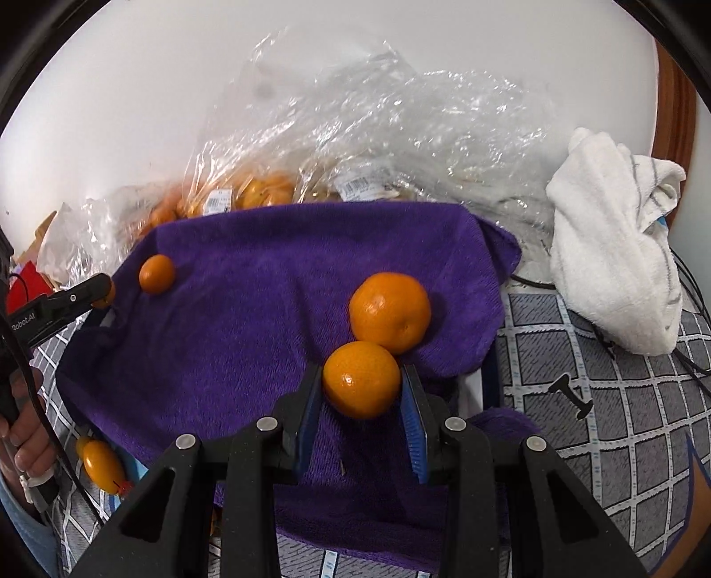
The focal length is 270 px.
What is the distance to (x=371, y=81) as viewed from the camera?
9.18 inches

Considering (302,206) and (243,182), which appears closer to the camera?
(302,206)

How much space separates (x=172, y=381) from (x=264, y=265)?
11.8cm

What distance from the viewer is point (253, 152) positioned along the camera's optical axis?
286 mm

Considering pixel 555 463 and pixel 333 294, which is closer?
pixel 555 463

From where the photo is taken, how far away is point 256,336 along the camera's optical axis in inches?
6.61

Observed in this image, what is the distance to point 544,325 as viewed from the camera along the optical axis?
14.6 cm

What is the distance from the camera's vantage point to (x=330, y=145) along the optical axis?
10.35 inches

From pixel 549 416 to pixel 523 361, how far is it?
3.7cm

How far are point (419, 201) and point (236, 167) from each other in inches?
9.56

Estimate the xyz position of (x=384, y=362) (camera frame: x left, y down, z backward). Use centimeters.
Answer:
(-1.0, 2.4, -10.9)

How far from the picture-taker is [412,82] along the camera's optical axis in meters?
0.216

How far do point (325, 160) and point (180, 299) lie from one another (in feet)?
0.660

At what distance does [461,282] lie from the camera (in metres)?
0.150

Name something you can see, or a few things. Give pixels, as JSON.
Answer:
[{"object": "light blue sleeve", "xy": [22, 534]}, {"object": "thin black cable", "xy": [27, 369]}]

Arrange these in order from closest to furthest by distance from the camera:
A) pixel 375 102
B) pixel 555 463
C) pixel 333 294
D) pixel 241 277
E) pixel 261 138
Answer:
pixel 555 463
pixel 333 294
pixel 241 277
pixel 375 102
pixel 261 138

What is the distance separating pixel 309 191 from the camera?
0.809 feet

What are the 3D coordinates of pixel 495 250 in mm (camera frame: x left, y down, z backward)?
(-98, -38, -181)
